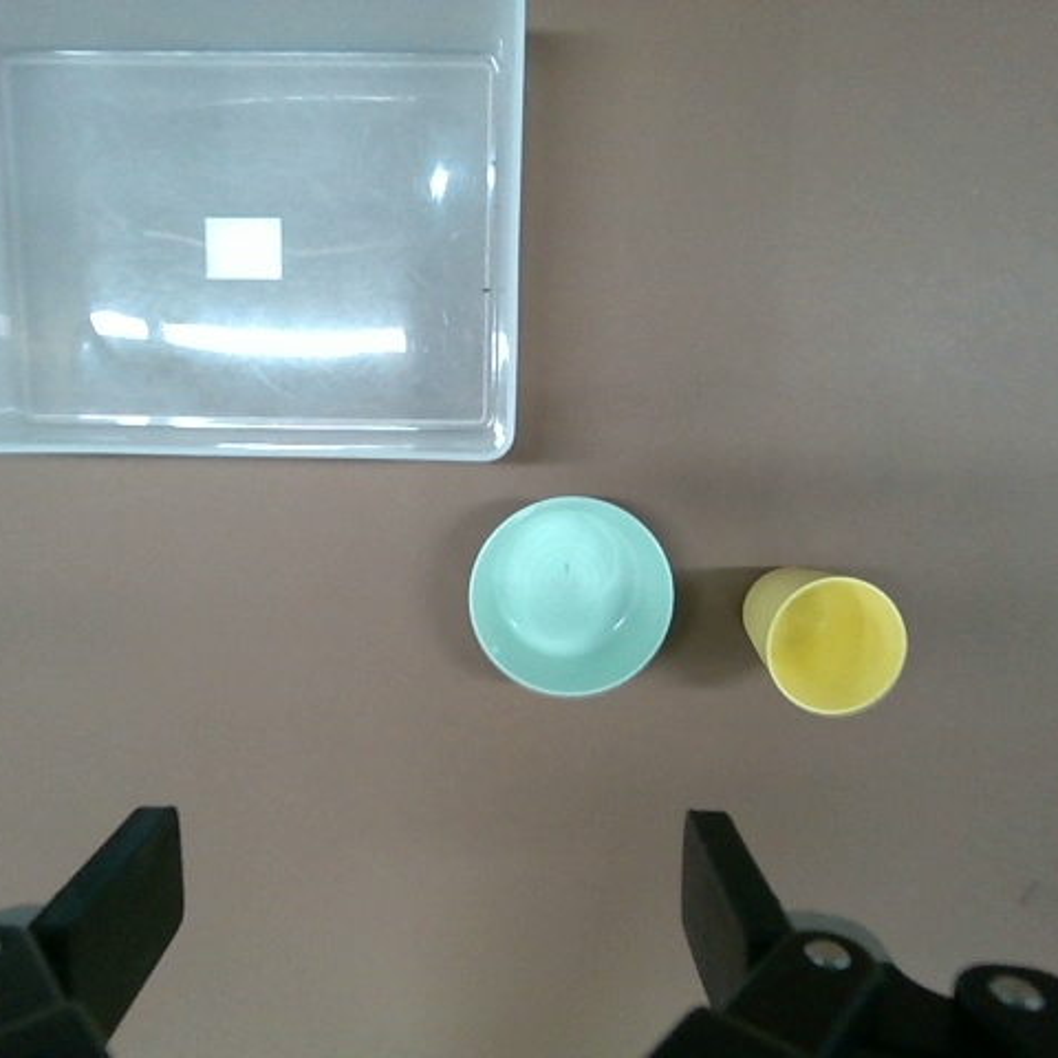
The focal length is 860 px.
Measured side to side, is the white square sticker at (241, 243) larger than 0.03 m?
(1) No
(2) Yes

2

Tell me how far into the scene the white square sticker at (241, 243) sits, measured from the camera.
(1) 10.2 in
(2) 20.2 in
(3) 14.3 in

2

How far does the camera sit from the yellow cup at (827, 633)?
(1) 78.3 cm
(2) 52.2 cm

2

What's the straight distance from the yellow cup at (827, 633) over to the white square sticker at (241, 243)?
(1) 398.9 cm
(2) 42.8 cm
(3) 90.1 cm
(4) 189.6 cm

2

